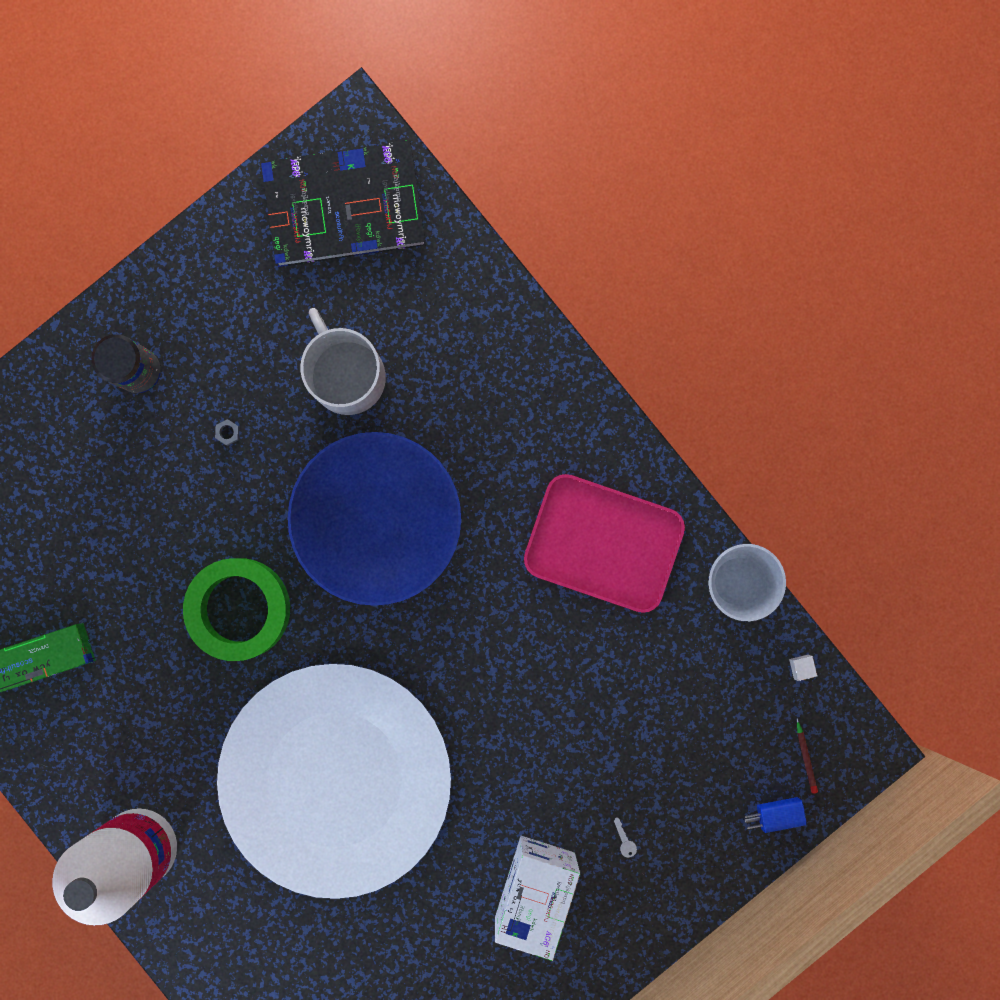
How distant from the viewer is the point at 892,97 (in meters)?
2.817

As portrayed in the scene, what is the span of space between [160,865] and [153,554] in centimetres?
35.6

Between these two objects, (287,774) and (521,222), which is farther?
(521,222)

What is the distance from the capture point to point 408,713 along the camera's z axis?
2151 mm

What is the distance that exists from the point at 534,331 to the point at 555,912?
2.152ft

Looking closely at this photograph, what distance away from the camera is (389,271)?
2181 millimetres

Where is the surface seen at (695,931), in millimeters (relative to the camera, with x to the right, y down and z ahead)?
(223, 493, 2158)

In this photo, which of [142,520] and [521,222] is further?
[521,222]

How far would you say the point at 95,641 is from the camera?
216.7cm

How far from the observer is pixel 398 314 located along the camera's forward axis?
7.151 ft

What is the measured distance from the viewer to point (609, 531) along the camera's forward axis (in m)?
2.169

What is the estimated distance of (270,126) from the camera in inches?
110.79

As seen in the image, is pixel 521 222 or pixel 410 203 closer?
pixel 410 203

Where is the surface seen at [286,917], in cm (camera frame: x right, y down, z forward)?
(-24.4, 47.7, 215.8)

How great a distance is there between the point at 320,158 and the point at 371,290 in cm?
16.0

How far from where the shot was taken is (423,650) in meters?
2.168

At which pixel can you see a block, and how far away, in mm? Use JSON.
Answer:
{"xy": [803, 667], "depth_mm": 2137}

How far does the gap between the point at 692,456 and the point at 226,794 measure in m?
0.972
